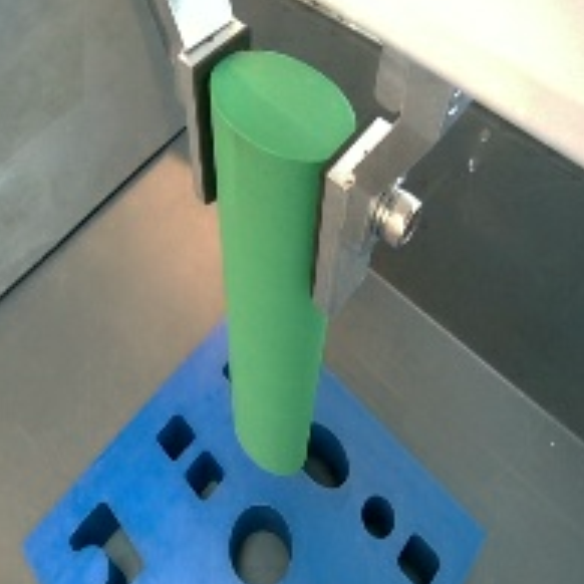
What's the camera's distance to point (115,91) (centimetres)? 52.4 cm.
Of the two, point (579,230) and point (299,127), which is closest to the camera? Point (299,127).
I need to know: is point (495,266) over 23 cm from the camera? Yes or no? Yes.
How far off is point (49,299) from whoever took this picture (centimetres)? 45.9 cm.
Based on this photo, what's the distance between point (495,266) and point (61,103) (centimetres)? 43.9 cm.
